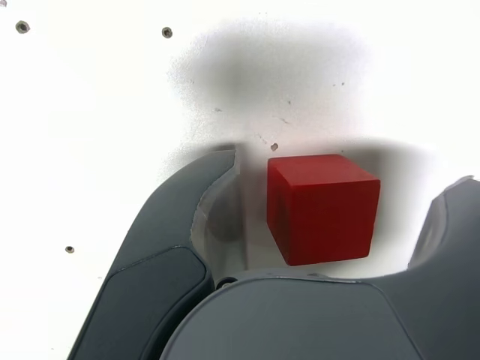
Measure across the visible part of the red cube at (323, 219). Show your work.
Physical size: about 5.6 cm
Opposite edges: (323, 154), (323, 262)
Size in pixels = 262 - 154 = 108 px
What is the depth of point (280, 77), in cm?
14.4
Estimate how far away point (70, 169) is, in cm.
14.4
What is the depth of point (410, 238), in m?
0.19
